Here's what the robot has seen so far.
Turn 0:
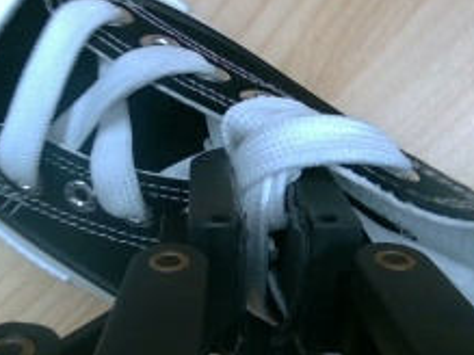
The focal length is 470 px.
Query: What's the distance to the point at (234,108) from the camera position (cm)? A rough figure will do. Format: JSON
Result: {"result_cm": 11}
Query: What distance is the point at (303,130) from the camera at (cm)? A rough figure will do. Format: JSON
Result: {"result_cm": 10}
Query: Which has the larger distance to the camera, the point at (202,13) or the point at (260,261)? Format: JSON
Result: {"result": "point at (202,13)"}
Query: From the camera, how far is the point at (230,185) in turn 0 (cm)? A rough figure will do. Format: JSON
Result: {"result_cm": 10}
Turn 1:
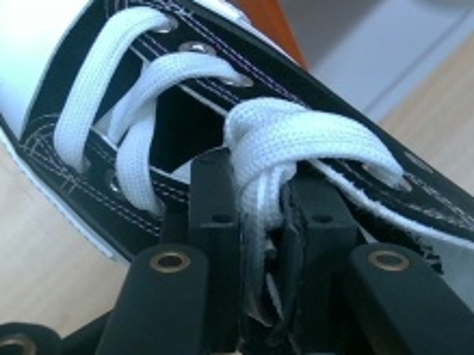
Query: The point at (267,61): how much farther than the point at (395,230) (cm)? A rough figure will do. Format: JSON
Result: {"result_cm": 2}
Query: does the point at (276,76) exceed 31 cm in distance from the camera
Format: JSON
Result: {"result": false}
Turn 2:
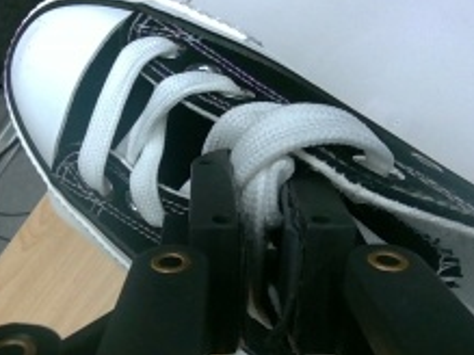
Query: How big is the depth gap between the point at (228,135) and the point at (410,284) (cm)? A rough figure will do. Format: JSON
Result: {"result_cm": 5}
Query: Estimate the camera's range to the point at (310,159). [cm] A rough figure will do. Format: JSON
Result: {"result_cm": 11}
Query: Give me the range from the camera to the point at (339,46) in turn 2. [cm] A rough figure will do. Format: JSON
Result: {"result_cm": 21}
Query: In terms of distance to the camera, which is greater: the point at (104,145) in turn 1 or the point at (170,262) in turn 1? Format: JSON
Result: {"result": "point at (104,145) in turn 1"}
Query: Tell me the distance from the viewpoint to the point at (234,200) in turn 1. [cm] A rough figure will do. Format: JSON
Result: {"result_cm": 9}
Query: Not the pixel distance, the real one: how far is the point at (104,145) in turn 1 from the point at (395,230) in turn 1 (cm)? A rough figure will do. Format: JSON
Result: {"result_cm": 8}
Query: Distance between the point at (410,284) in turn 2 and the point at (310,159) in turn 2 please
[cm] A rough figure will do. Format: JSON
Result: {"result_cm": 4}
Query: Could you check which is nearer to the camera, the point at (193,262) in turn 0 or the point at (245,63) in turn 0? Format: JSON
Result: {"result": "point at (193,262) in turn 0"}
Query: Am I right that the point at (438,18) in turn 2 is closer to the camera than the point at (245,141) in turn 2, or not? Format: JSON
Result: {"result": false}
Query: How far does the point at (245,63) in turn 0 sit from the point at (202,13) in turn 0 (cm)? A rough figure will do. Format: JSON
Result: {"result_cm": 5}
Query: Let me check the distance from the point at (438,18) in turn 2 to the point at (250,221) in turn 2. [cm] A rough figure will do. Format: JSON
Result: {"result_cm": 15}
